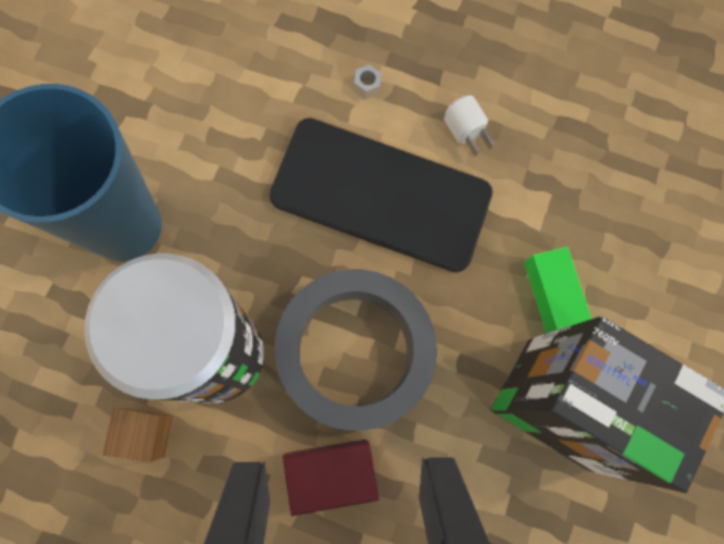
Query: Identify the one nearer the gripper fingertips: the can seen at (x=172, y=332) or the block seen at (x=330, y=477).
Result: The can
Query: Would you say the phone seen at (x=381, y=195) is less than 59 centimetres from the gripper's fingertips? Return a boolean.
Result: True
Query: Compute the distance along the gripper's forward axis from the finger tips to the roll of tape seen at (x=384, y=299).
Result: 18 centimetres
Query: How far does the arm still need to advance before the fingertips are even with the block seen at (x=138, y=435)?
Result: 12 centimetres
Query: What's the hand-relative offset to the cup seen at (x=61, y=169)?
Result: Left: 17 centimetres, up: 6 centimetres and forward: 20 centimetres
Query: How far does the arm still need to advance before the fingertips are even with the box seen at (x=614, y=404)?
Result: 9 centimetres
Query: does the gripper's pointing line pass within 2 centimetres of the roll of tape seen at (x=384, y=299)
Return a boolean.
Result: False
